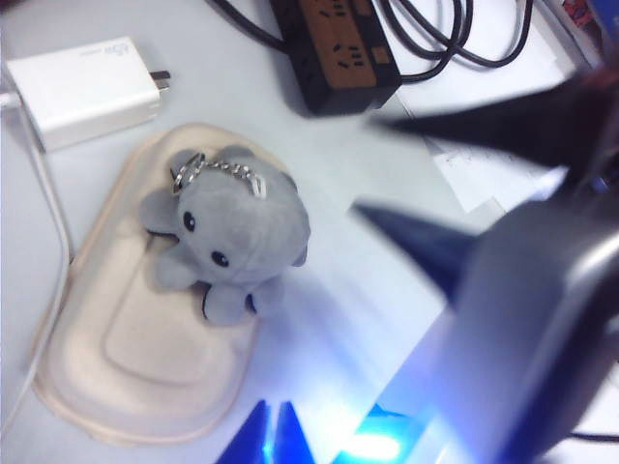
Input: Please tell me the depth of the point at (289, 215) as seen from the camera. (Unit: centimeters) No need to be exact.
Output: 19 centimeters
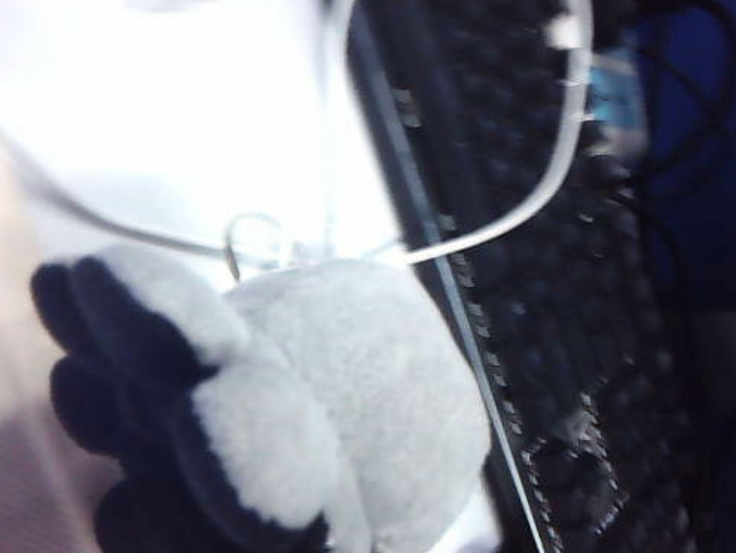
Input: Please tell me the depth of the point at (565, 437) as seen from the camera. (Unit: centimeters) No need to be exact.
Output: 31 centimeters
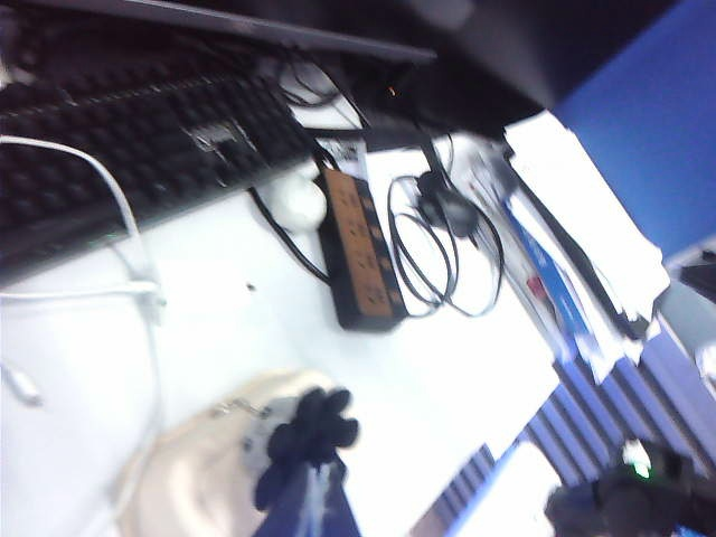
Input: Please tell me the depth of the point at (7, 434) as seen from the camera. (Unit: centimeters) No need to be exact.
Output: 31 centimeters
